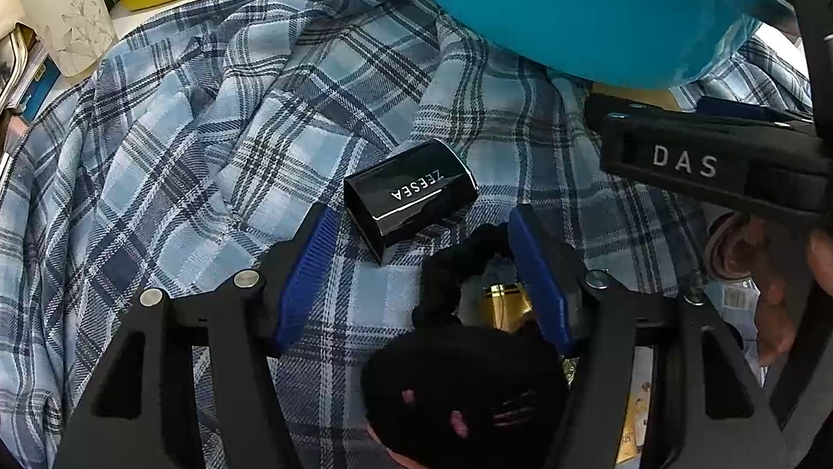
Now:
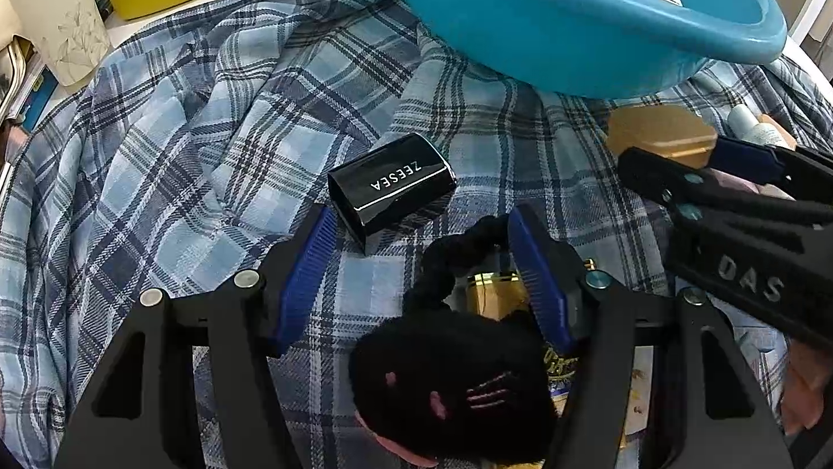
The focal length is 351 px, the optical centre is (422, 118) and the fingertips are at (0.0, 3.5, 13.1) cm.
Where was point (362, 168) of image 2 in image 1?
[380, 175]
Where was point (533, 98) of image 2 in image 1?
[552, 102]
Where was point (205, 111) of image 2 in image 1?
[212, 108]
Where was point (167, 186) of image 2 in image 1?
[172, 187]
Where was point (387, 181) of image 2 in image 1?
[408, 190]
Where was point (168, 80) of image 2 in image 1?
[175, 74]
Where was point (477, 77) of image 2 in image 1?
[498, 74]
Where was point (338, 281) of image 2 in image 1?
[351, 291]
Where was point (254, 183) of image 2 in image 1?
[263, 185]
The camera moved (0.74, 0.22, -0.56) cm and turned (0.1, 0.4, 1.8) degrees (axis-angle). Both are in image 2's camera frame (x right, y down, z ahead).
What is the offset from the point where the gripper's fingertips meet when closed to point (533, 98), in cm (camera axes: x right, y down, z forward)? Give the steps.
In image 1: (552, 102)
Lens distortion: too large to triangulate
Depth by eye ≈ 19.5 cm
Right of the camera ≈ 6.4 cm
Down from the camera ≈ -1.2 cm
Offset = (right, down, depth) − fingertips = (6.4, -1.2, 19.5) − (0.0, 3.5, 13.1) = (6.4, -4.7, 6.4) cm
If I closed now, would that point be between the fingertips? no
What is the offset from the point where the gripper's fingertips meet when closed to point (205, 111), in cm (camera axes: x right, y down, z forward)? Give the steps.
In image 1: (212, 108)
Lens distortion: too large to triangulate
Depth by eye ≈ 16.4 cm
Right of the camera ≈ -11.8 cm
Down from the camera ≈ -0.4 cm
Offset = (right, down, depth) − fingertips = (-11.8, -0.4, 16.4) − (0.0, 3.5, 13.1) = (-11.8, -3.9, 3.3) cm
If I closed now, would that point be between the fingertips? no
